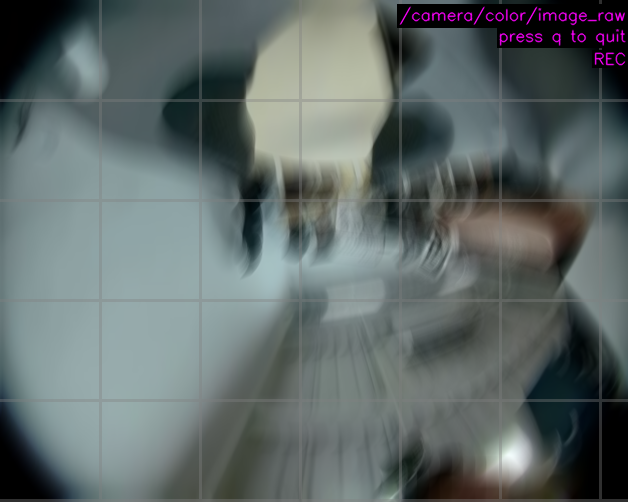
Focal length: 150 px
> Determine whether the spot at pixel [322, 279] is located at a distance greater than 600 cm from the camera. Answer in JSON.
{"estimate": false}
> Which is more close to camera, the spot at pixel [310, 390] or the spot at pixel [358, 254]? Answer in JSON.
{"estimate": "spot at pixel [310, 390]"}
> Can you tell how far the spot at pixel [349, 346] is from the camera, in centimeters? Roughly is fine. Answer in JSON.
{"estimate_cm": 228}
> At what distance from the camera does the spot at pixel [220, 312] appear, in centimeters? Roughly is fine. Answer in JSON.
{"estimate_cm": 122}
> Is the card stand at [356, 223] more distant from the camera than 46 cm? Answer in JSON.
{"estimate": false}
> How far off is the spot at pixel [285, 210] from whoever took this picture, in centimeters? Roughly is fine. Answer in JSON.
{"estimate_cm": 130}
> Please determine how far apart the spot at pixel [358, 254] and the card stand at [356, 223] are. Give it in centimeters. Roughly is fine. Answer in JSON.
{"estimate_cm": 406}
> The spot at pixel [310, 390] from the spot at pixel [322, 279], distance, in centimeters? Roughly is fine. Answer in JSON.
{"estimate_cm": 288}
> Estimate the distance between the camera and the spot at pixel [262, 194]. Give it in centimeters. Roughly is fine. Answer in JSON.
{"estimate_cm": 145}
